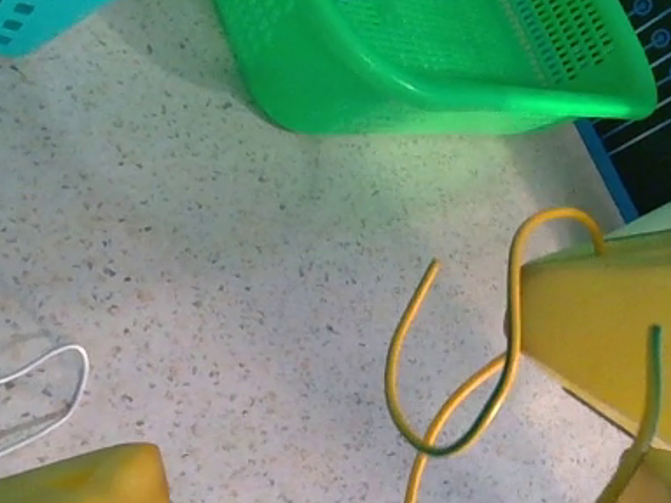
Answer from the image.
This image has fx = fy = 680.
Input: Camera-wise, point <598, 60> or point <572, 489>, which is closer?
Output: Point <572, 489>.
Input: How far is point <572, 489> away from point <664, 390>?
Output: 33.9 cm.
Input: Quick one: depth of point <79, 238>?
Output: 28.0 cm.
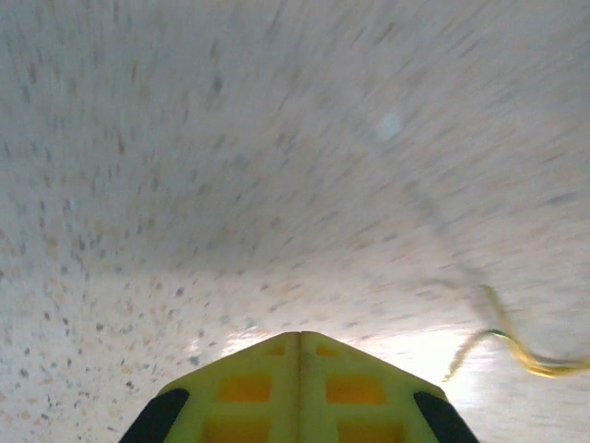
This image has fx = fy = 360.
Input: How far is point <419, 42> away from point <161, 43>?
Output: 9.1 cm.
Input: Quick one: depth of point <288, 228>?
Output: 13.4 cm.
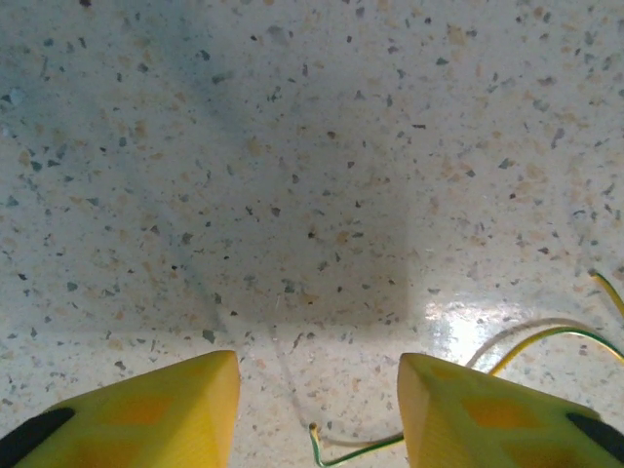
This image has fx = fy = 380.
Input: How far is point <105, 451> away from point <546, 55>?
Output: 11.9 cm.
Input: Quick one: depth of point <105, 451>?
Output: 6.0 cm.
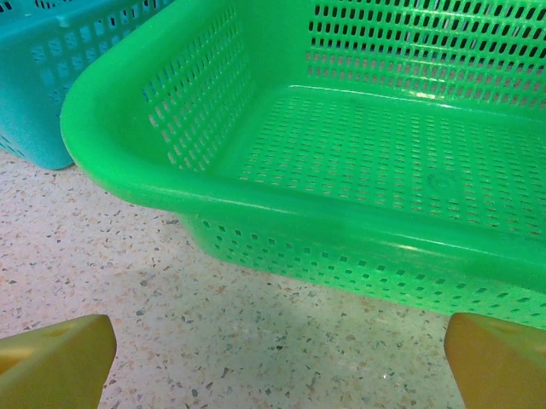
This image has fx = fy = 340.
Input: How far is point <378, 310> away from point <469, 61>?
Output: 22.8 cm.
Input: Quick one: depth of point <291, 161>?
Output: 24.6 cm.
